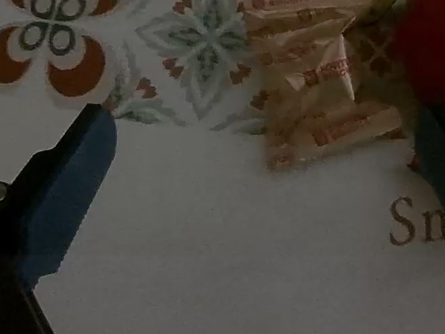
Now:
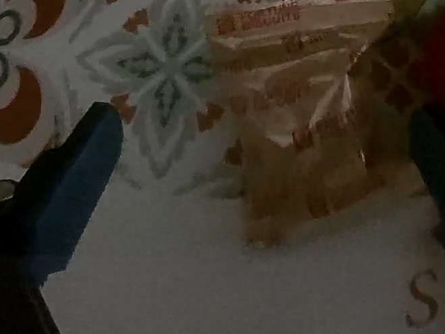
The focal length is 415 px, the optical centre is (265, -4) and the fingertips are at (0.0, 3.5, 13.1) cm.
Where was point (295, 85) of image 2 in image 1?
[306, 44]
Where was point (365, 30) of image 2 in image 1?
[354, 9]
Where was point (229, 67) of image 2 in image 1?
[258, 34]
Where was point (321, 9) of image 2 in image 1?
out of view
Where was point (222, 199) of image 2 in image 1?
[248, 135]
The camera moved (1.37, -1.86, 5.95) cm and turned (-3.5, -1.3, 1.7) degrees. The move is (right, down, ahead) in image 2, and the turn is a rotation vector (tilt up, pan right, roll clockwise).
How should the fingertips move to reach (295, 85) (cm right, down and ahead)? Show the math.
Match in image 1: (306, 44)
Lens distortion: small
Corrected for the turn = (306, 44) rotated by (3.5, 1.3, -1.7) degrees = (316, 17)
Parallax in y = 17 − 85 = -68 px
Pixels from centre = 17 − (-4) = 21 px
Depth = (focal length × move down − pixels from centre × move ahead) / parallax = (415 × (-1.86) − 21 × 5.95) / (-68) = (-771.9 − 124.95) / (-68) = -896.85 / (-68) = 13.2 cm
Right of the camera = (x − centre x) × depth / focal length = (295 − 265) × 13.2 / 415 = 1.0 cm
Down from the camera = (y − centre y) × depth / focal length = (85 − (-4)) × 13.2 / 415 = 2.8 cm
From the fingertips = (right, down, depth) − fingertips = (1.0, 2.8, 13.2) − (0.0, 3.5, 13.1) = (1.0, -0.7, 0.1) cm
Would the fingertips close on that exact spot? yes
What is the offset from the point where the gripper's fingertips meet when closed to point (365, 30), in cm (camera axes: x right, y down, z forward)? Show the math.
Match in image 1: (354, 9)
Lens distortion: small
Corrected for the turn = (354, 9) rotated by (3.5, 1.3, -1.7) degrees = (364, -19)
Parallax in y = -19 − 30 = -49 px
Pixels from centre = -19 − (-4) = -15 px
Depth = (focal length × move down − pixels from centre × move ahead) / parallax = (415 × (-1.86) − (-15) × 5.95) / (-49) = (-771.9 − (-89.25)) / (-49) = -682.65 / (-49) = 13.9 cm
Right of the camera = (x − centre x) × depth / focal length = (365 − 265) × 13.9 / 415 = 3.3 cm
Down from the camera = (y − centre y) × depth / focal length = (30 − (-4)) × 13.9 / 415 = 1.1 cm
From the fingertips = (right, down, depth) − fingertips = (3.3, 1.1, 13.9) − (0.0, 3.5, 13.1) = (3.3, -2.4, 0.8) cm
Would the fingertips close on that exact spot? no
